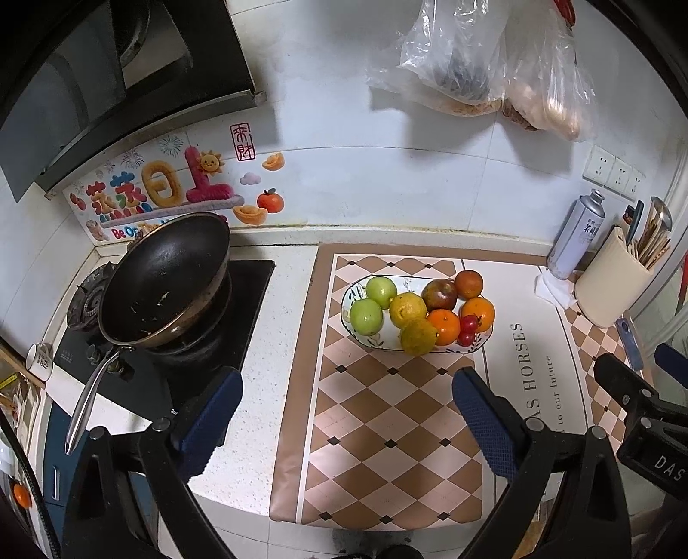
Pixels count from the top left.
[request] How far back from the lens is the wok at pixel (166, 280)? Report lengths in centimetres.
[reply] It's about 47 cm away.
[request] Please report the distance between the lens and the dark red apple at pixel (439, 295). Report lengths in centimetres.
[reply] About 43 cm from the camera.
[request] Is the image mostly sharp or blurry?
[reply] Mostly sharp
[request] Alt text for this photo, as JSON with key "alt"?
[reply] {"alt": "Robot grippers over a kitchen counter with a pan on a stove and a plate of fruit on a patterned mat"}
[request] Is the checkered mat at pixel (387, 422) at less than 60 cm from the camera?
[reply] Yes.
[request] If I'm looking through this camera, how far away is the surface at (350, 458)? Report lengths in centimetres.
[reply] Somewhere near 32 cm.
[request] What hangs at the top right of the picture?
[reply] Clear plastic bags with items inside
